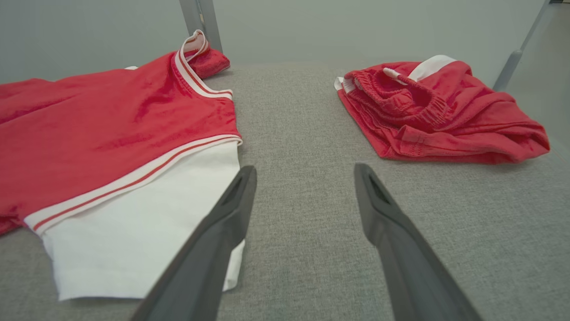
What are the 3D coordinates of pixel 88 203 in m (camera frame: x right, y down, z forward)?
(-0.141, 0.031, 0.180)

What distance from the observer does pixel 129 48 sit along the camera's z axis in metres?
0.634

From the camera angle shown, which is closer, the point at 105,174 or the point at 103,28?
the point at 105,174

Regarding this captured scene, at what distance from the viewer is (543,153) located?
203 millimetres

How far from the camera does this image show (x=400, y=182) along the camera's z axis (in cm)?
20.2

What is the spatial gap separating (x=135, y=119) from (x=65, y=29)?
58.5 cm

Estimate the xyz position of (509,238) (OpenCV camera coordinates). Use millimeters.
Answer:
(162, 57, 168)

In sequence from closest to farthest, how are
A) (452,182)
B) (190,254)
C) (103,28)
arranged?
(190,254), (452,182), (103,28)

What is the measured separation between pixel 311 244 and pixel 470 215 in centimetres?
12.5

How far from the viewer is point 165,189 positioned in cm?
19.5

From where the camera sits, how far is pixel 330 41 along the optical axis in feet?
2.231

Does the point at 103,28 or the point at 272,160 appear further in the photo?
the point at 103,28

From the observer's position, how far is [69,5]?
553 mm

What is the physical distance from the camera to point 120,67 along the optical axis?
66.5cm

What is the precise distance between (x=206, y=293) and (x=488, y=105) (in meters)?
0.263

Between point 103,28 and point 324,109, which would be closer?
point 324,109

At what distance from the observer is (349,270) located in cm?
15.7

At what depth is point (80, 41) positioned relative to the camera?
60.9 cm

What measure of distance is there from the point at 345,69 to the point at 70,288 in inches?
14.46

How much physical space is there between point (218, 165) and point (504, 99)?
26.7 centimetres

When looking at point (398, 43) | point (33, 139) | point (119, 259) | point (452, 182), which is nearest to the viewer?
point (119, 259)

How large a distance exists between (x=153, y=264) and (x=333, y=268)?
0.111 metres

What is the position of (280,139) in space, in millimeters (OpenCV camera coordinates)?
(-5, -20, 240)
